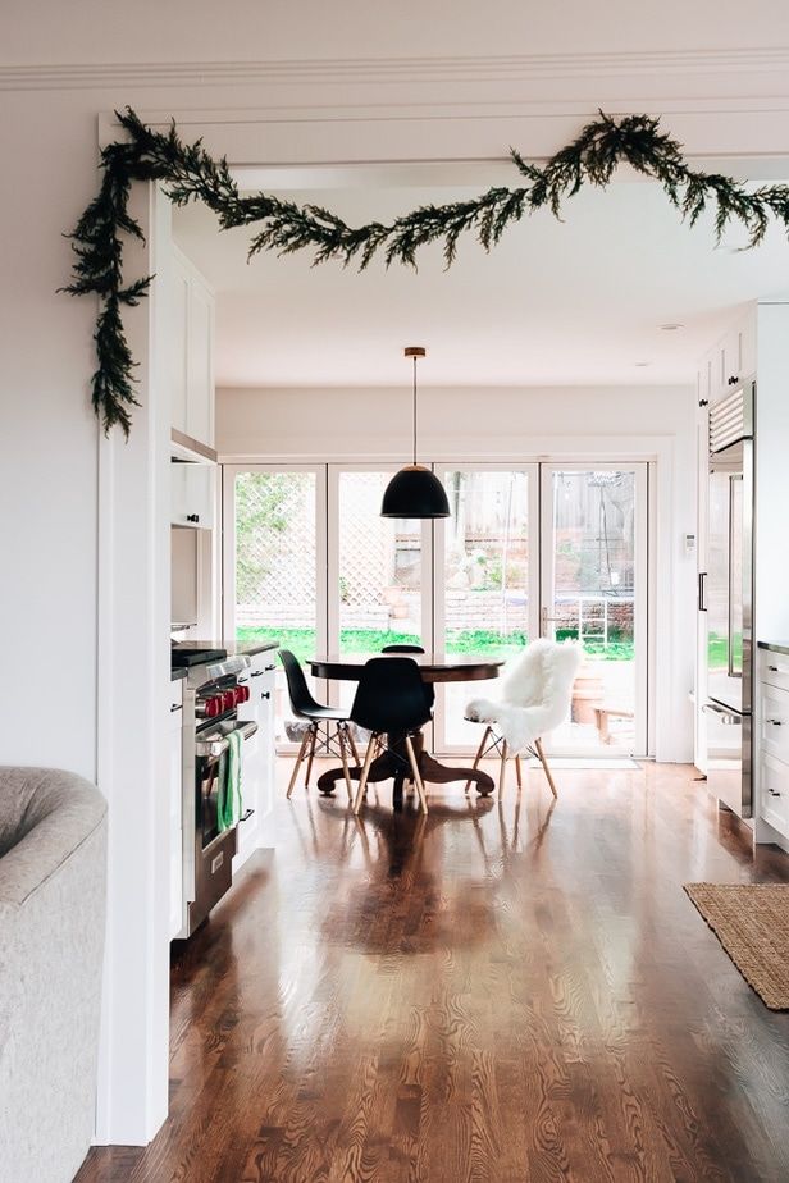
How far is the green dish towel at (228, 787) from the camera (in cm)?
384.8
